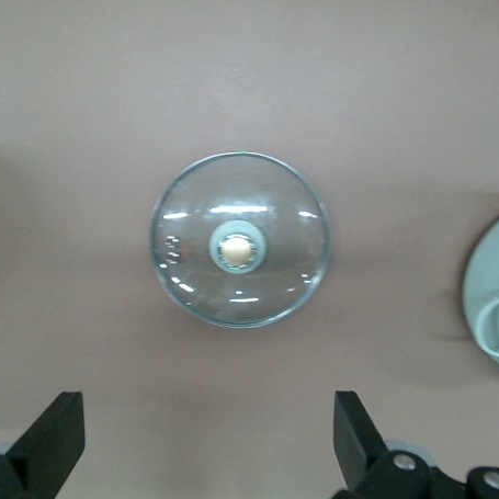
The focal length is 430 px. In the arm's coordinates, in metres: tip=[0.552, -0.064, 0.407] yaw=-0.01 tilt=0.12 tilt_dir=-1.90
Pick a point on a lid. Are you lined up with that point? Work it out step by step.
Lid: at (239, 227)
Going straight down, the gripper lands at: (241, 223)
Gap right in the image ≈ -0.002 m
Gap up in the image ≈ -0.005 m
Image right, in the arm's axes = (cos(yaw), sin(yaw)) = (cos(-0.01), sin(-0.01)) = (1.000, -0.010)
Image up, in the arm's axes = (-sin(yaw), cos(yaw)) = (0.010, 1.000)
Move = gap right · image right + gap up · image up = -0.002 · (1.000, -0.010) + (-0.005) · (0.010, 1.000) = (-0.002, -0.005) m
Goal = tip + move = (0.552, -0.064) + (-0.002, -0.005) = (0.550, -0.069) m
Distance to move = √((-0.002)² + (-0.005)²) = 0.005 m
Lined up (within 0.02 m)? 0.005 < 0.02, so yes
